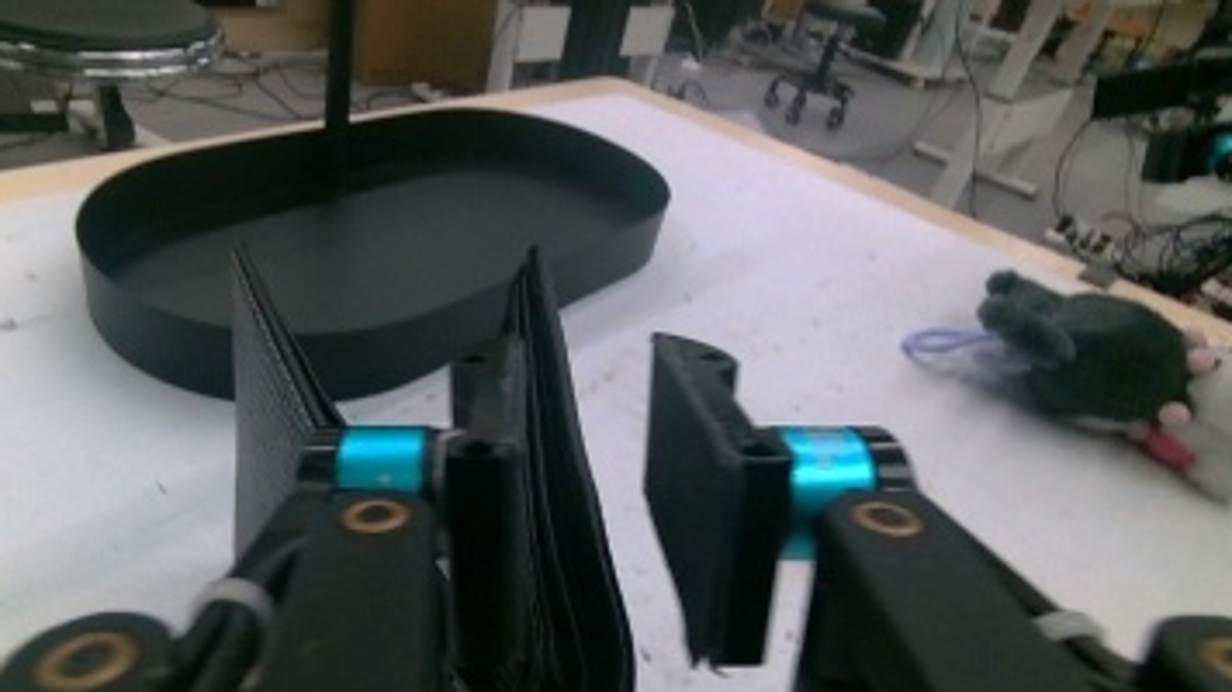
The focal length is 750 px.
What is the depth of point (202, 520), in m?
0.214
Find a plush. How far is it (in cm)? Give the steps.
Location: (1126, 375)
Opposite edges: (1102, 428), (1158, 316)
Apparent size = sqrt((1158 - 1102)^2 + (428 - 316)^2) = 125 px
Actual size ≈ 5.2 cm
Depth = focal length * actual size / apparent size = 750 * 5.2 / 125 = 31.2 cm
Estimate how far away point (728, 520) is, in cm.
8.2
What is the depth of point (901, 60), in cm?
398.2
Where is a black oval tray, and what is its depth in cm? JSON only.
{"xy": [389, 243], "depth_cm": 35.9}
